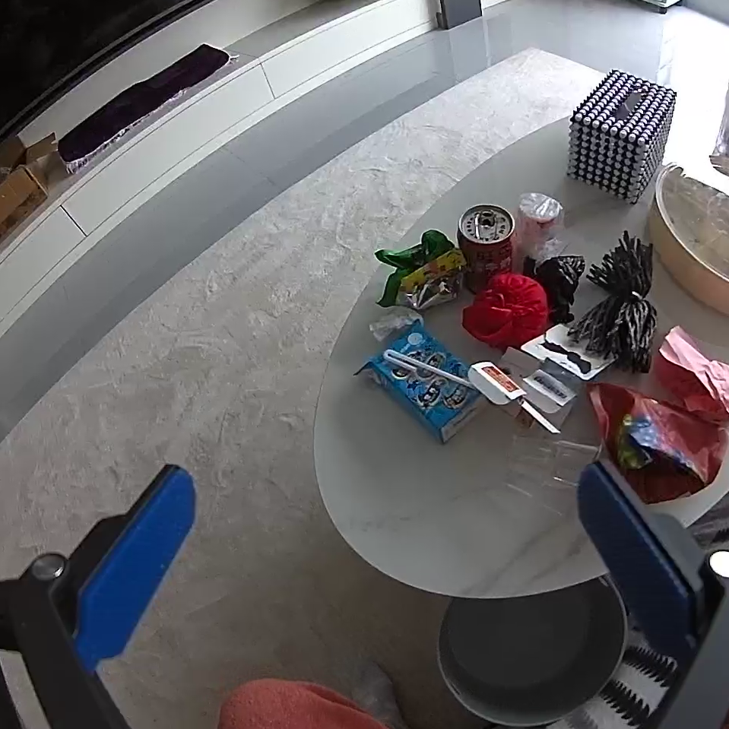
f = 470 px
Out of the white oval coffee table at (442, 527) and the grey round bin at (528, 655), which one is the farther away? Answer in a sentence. Of the white oval coffee table at (442, 527) and the grey round bin at (528, 655), the one sitting further away is the grey round bin.
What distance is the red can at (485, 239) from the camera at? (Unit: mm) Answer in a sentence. The camera is separated from the red can at (485, 239) by 462mm.
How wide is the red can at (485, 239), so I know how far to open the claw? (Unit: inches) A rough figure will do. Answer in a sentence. The span of the red can at (485, 239) from edge to edge is 2in.
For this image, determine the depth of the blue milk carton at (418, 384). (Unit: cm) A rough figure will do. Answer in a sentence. The camera sees the blue milk carton at (418, 384) at a depth of 44cm.
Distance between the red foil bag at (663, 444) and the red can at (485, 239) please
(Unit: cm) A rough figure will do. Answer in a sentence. The red foil bag at (663, 444) and the red can at (485, 239) are 26cm apart.
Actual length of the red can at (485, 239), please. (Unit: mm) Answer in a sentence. Judging from the image, the red can at (485, 239) is about 81mm long.
